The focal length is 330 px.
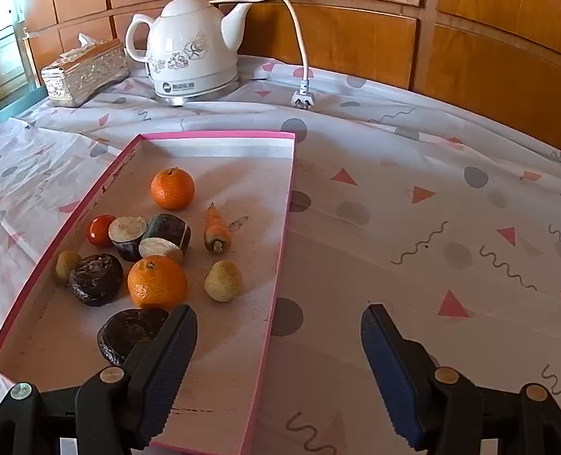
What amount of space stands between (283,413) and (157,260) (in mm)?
126

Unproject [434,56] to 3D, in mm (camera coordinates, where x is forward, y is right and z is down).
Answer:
(402, 229, -251)

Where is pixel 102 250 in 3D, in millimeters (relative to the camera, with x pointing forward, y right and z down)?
(261, -156, 21)

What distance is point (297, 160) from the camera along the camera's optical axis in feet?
1.162

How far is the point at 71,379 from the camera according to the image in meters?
0.175

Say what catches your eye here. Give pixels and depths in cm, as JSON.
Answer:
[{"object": "white floral kettle", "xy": [192, 56], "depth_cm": 43.7}, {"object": "small carrot", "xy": [216, 230], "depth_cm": 24.7}, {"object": "tomato", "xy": [102, 230], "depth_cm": 25.0}, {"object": "pink-rimmed tray", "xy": [216, 137], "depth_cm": 35.0}]

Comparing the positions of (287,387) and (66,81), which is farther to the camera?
(66,81)

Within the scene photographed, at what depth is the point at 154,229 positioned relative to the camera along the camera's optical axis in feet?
0.756

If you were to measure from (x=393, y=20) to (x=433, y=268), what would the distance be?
0.371m

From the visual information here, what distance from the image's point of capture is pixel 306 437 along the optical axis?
0.161 meters

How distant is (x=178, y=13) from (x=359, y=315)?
1.589 feet

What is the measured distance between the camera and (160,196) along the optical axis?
277 millimetres

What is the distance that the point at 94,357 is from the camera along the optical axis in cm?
18.9

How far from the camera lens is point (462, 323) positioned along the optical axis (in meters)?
0.214

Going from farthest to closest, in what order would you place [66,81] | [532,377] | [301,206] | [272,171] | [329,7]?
1. [66,81]
2. [329,7]
3. [272,171]
4. [301,206]
5. [532,377]

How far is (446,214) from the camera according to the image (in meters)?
0.299

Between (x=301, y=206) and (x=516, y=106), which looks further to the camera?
(x=516, y=106)

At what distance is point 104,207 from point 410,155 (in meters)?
0.335
